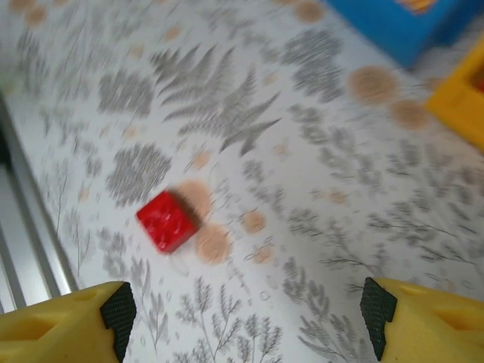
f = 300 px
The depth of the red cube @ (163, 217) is 9.2 inches.
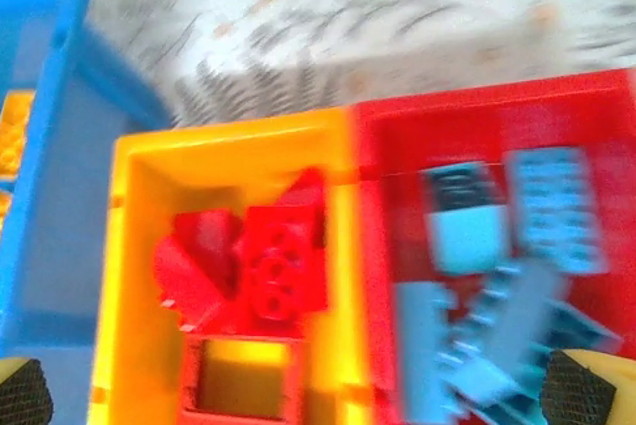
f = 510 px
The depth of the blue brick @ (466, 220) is 9.6 inches.
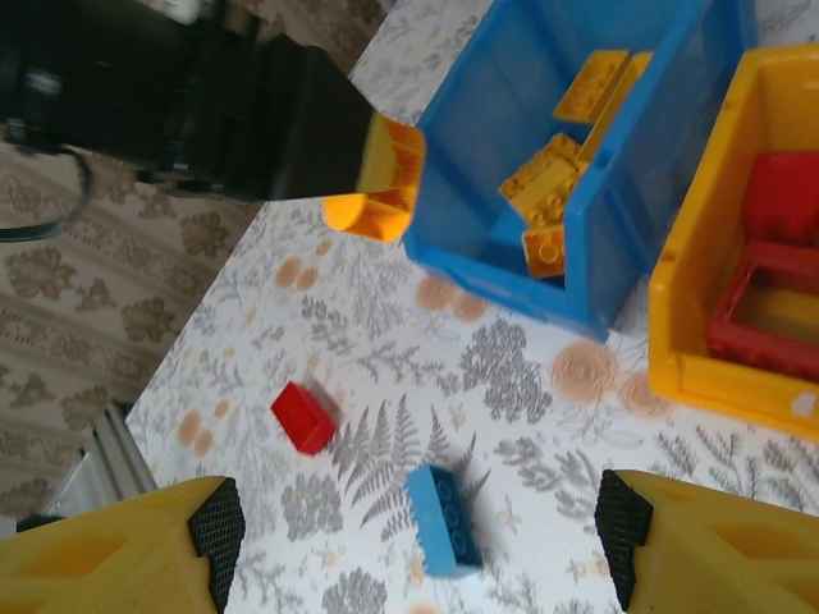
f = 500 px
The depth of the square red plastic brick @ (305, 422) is 16.4 inches.
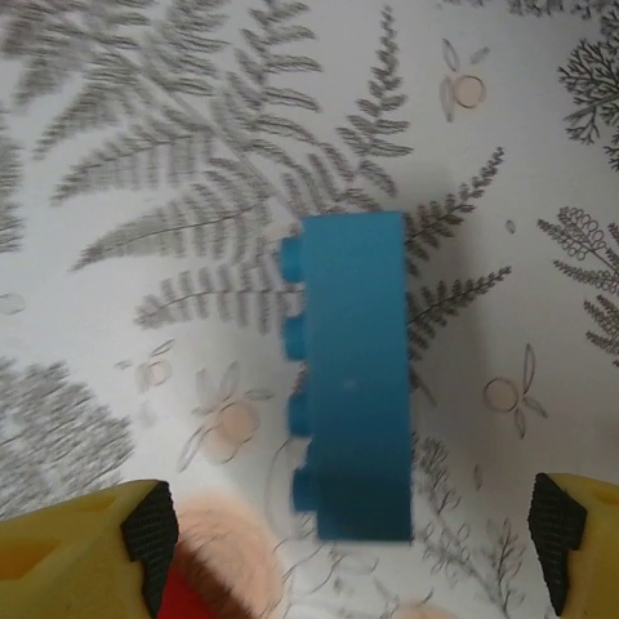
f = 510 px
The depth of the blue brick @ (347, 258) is 3.7 inches.
